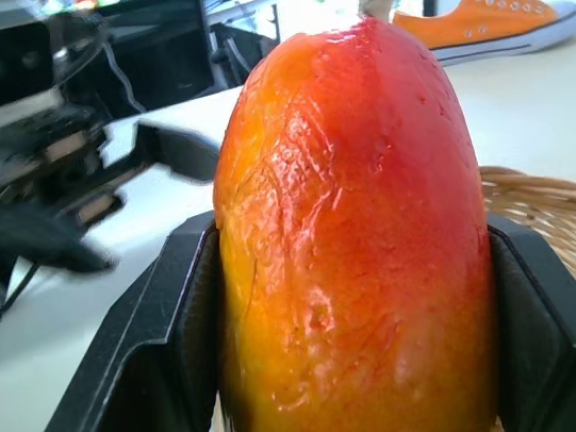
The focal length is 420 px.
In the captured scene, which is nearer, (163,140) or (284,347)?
(284,347)

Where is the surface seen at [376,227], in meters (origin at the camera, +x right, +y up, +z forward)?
(0.013, -0.002, 0.063)

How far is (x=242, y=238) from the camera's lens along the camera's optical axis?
6.9cm

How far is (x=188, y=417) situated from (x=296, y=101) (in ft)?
0.18

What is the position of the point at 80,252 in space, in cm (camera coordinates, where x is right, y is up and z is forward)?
(-7.3, -1.3, 14.9)

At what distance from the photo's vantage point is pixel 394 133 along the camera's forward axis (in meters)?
0.07

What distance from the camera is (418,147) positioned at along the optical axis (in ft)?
0.23

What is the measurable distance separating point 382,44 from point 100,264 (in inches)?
4.92

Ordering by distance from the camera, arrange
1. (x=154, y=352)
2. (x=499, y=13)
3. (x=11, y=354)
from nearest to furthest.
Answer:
(x=154, y=352)
(x=11, y=354)
(x=499, y=13)

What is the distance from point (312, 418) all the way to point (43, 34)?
0.679 ft

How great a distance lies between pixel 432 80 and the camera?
0.257 ft

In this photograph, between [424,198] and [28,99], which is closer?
[424,198]

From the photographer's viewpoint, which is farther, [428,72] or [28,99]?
[28,99]

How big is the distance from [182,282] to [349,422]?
0.03m

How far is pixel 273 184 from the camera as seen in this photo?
0.07 meters

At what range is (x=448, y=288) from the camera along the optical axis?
63mm

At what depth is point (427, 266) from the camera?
0.06 metres

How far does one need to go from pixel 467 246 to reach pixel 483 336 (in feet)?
0.05

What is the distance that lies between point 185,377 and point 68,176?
16.4 centimetres

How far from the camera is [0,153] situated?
0.18m

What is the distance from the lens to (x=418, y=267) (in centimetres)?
6.2

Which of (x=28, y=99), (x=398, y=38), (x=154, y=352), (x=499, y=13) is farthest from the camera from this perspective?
(x=499, y=13)

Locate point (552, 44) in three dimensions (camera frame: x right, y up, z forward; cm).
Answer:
(38.5, 25.1, 59.0)
